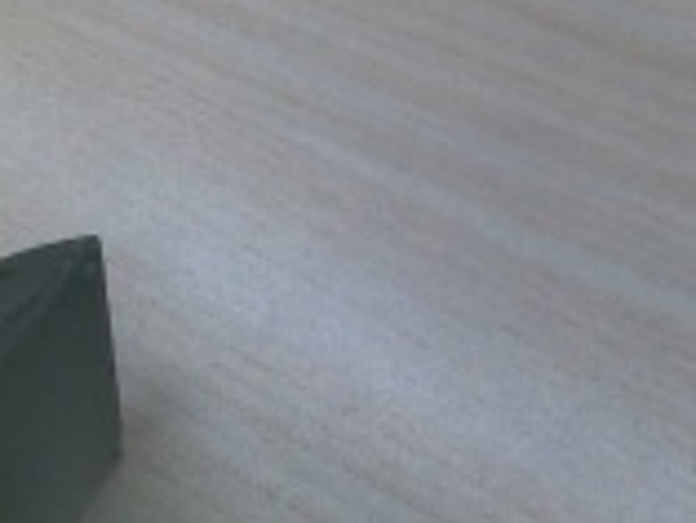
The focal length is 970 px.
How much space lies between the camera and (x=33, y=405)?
7.6 centimetres

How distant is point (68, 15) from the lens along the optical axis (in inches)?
5.15

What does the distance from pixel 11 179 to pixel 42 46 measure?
0.067ft

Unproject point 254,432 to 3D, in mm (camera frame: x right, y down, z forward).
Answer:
(-10, 18, 103)

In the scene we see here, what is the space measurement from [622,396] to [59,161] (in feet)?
0.237

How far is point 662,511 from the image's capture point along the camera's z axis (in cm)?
9.6

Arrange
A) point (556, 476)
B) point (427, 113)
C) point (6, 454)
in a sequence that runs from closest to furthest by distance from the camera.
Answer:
point (6, 454) < point (556, 476) < point (427, 113)

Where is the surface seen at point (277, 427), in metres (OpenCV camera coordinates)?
(-0.007, 0.017, 0.103)

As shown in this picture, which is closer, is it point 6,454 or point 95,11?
point 6,454

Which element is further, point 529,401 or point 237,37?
point 237,37

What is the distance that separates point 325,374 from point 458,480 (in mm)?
18

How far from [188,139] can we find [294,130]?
13mm

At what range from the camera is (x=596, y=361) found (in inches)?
4.08

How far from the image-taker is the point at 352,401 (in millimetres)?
104

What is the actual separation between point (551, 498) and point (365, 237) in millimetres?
36

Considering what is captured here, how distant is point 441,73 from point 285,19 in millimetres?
22

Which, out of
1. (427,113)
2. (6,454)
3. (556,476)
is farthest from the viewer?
(427,113)

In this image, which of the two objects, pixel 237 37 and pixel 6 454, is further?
pixel 237 37

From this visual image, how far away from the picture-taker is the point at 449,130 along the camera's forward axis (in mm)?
118

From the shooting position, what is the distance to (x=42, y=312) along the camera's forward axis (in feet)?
0.254

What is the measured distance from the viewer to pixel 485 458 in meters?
0.100

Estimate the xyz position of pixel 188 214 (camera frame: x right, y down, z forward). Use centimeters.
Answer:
(-1.9, -0.6, 11.6)

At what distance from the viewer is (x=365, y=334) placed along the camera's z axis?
107 millimetres
